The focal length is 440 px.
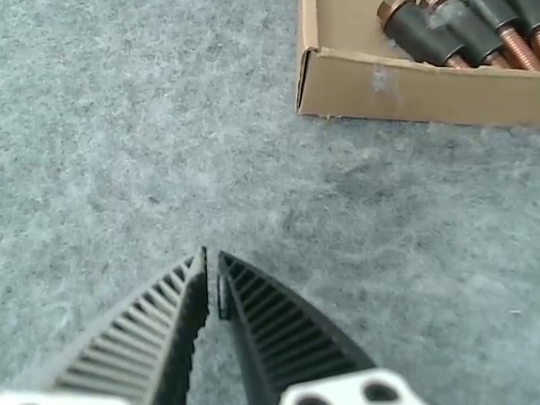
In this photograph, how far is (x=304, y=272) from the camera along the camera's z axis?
0.17m

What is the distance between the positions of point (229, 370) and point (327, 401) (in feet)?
0.29

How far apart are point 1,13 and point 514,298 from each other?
265 millimetres

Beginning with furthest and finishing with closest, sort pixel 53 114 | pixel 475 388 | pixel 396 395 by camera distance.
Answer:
pixel 53 114 > pixel 475 388 > pixel 396 395

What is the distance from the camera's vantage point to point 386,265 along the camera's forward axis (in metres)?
0.17

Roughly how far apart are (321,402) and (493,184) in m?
0.14

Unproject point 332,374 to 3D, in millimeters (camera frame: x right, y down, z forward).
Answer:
(12, 32, 82)

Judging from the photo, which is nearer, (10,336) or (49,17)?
(10,336)

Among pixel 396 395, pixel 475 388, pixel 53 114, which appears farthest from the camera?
pixel 53 114

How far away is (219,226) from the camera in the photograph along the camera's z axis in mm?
173

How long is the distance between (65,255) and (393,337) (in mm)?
127

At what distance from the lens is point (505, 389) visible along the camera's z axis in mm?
152

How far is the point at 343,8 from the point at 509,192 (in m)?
0.12

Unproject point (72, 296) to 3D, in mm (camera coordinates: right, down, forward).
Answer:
(-74, 35, 163)

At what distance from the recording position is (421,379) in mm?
153

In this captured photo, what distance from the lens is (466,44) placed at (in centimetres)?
19.6

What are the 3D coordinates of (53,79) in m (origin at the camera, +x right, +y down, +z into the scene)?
(-0.100, -0.057, 0.200)

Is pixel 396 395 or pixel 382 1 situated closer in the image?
pixel 396 395

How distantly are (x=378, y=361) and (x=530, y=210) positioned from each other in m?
0.09

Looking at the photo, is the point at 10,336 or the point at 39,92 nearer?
the point at 10,336

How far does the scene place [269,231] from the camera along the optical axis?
17.3cm

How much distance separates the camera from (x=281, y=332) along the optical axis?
0.10 m

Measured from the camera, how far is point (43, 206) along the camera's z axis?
176 mm
